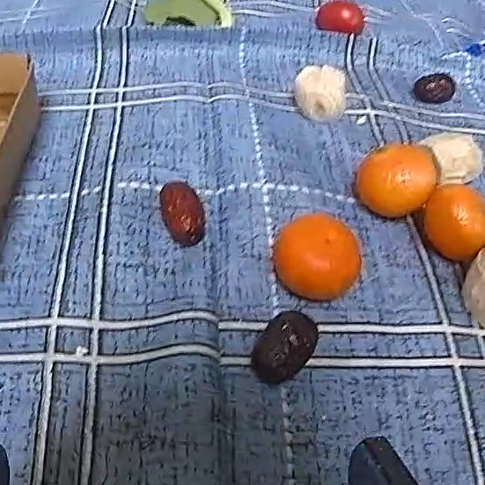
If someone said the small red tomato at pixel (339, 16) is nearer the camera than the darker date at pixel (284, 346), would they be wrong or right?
wrong

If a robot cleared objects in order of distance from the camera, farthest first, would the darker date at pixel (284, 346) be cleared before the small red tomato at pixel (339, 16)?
no

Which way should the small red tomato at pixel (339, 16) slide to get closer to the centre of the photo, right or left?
left

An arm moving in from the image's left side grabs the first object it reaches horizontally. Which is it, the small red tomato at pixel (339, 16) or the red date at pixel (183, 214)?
the red date

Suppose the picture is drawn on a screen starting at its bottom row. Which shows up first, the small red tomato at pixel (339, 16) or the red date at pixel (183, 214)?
the red date

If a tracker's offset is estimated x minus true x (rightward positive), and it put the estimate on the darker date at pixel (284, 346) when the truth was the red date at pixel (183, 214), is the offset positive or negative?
positive

